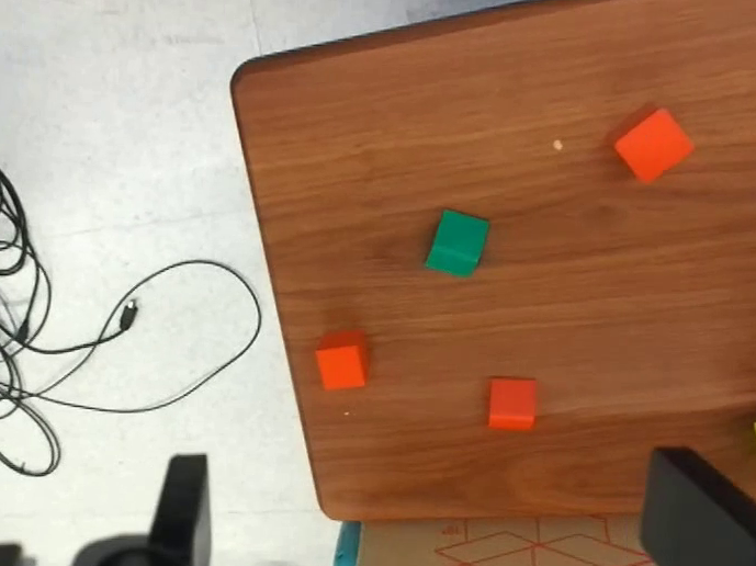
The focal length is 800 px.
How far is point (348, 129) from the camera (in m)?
0.50
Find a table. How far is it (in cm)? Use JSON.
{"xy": [645, 296], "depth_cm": 50.0}
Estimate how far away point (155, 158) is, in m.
1.34
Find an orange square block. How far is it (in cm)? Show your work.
Pixel: (341, 362)
Endpoints: (338, 332), (345, 388)
Span in the image = √((345 - 338)² + (388 - 332)²) = 56 px
Physical span ≈ 3.9 cm
Depth = focal length × physical span / span in the image = 800 × 3.9 / 56 = 55.7 cm
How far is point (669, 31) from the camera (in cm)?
43.3
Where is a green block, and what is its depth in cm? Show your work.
Pixel: (458, 244)
Endpoints: (448, 273), (467, 215)
Span in the image = √((467 - 448)² + (273 - 215)²) = 61 px
Physical span ≈ 3.8 cm
Depth = focal length × physical span / span in the image = 800 × 3.8 / 61 = 49.8 cm
